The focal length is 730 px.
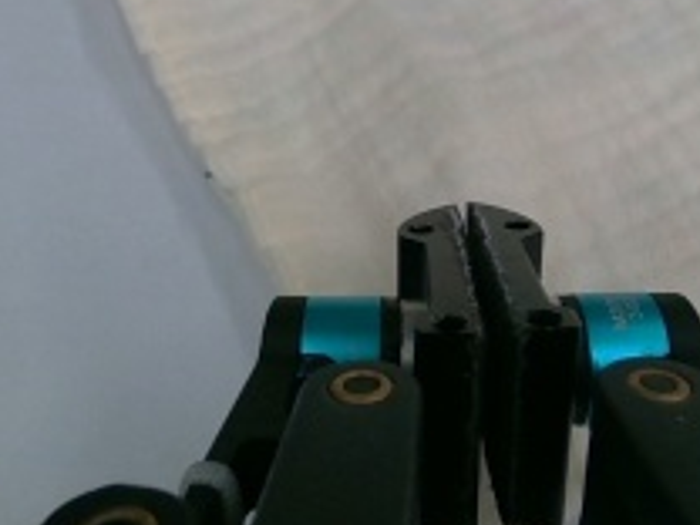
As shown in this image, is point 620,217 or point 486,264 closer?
point 486,264

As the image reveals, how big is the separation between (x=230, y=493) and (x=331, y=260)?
6.0 cm

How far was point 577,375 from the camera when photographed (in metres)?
0.078

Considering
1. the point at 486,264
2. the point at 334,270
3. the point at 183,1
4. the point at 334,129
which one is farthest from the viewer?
the point at 183,1

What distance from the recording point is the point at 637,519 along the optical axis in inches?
2.42

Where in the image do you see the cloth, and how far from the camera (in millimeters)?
(681,55), 133 millimeters

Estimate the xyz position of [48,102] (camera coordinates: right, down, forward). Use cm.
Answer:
(-6.1, -3.3, 15.0)

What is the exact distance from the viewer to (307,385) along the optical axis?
0.070 meters

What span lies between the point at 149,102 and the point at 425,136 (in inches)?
2.20

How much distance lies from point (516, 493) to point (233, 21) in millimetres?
113

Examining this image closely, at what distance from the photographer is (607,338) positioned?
78mm

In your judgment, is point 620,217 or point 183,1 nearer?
point 620,217

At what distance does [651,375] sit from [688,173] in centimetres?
6.6

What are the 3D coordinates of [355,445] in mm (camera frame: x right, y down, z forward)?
(1, 15, 62)

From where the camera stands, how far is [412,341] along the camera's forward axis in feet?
0.259

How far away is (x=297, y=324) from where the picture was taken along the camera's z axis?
8.4 cm

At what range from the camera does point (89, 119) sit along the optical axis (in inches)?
5.77

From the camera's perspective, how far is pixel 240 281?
0.411ft
